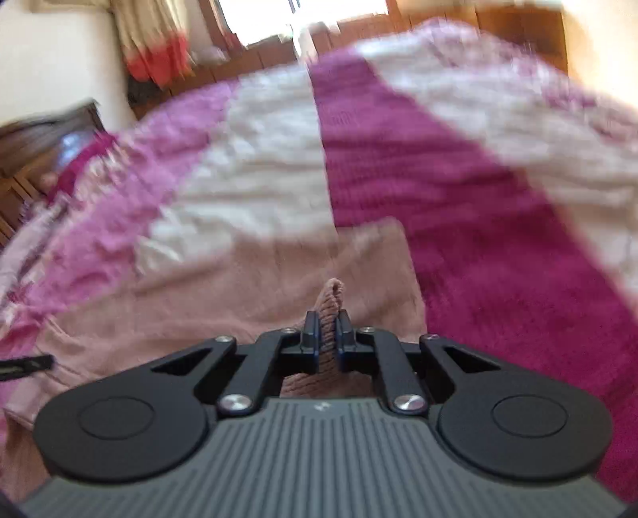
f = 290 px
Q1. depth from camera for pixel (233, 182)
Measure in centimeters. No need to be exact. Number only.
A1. 43

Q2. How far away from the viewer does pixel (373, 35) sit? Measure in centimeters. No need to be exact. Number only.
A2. 176

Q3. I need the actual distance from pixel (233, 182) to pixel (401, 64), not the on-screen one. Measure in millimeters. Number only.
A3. 630

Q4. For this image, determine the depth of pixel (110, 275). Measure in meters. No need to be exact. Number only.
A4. 0.35

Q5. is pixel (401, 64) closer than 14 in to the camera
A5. No.

